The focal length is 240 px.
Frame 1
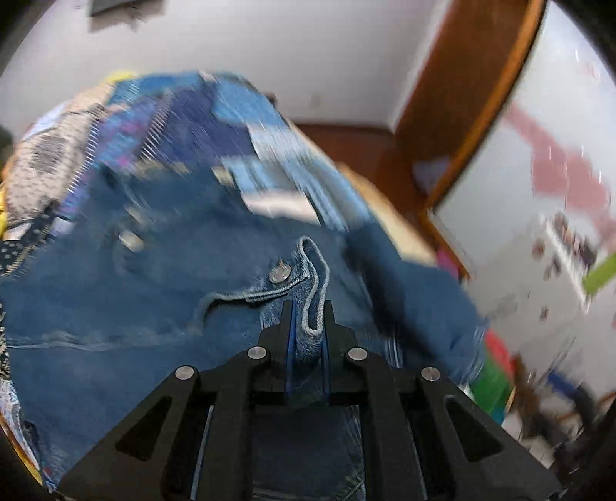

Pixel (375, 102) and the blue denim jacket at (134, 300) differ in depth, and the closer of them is the blue denim jacket at (134, 300).
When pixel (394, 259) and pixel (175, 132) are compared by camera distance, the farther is pixel (175, 132).
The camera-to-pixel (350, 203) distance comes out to 0.34 m.
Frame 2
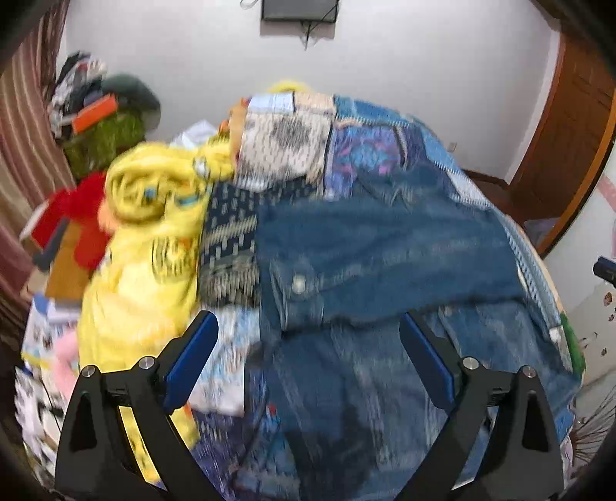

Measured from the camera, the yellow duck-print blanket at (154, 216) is 0.34 m away.
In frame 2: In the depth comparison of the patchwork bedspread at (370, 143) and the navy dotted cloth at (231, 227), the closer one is the navy dotted cloth.
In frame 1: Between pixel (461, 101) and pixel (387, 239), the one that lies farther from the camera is pixel (461, 101).
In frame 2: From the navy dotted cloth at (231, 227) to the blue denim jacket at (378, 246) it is 0.21 m.
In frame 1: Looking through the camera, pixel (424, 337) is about 0.16 m away.
